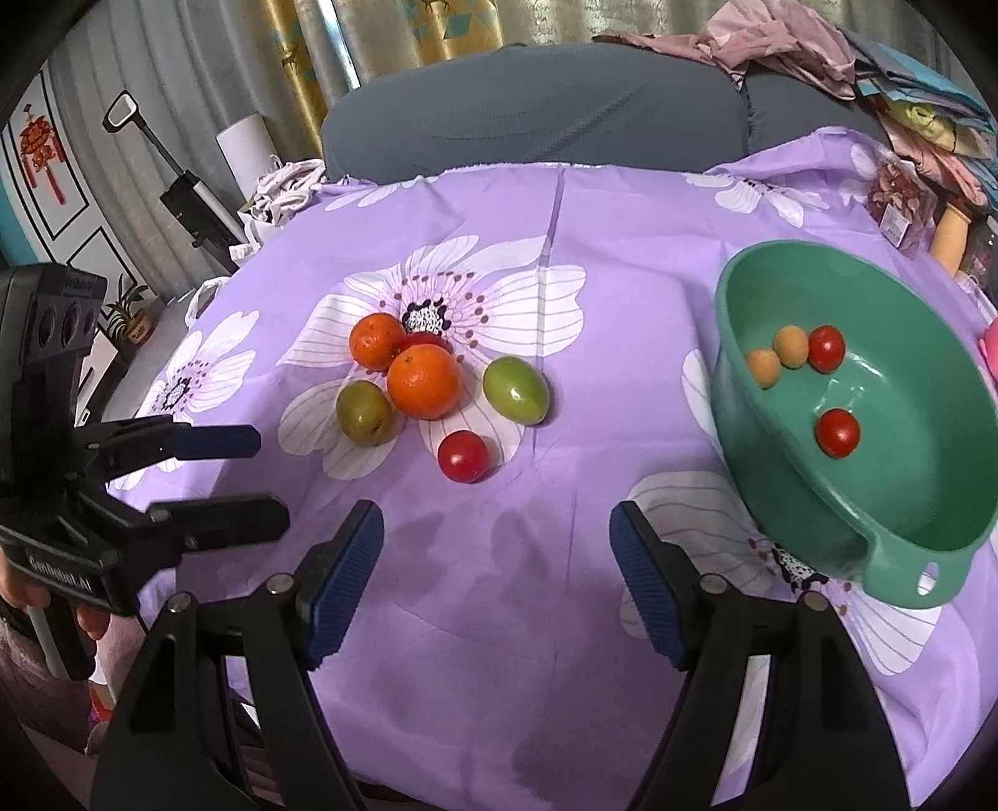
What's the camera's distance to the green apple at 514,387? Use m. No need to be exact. Approximately 0.20 m.
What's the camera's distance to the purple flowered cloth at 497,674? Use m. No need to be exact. Approximately 0.13 m.
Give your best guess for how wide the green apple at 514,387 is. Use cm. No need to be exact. Approximately 4 cm.
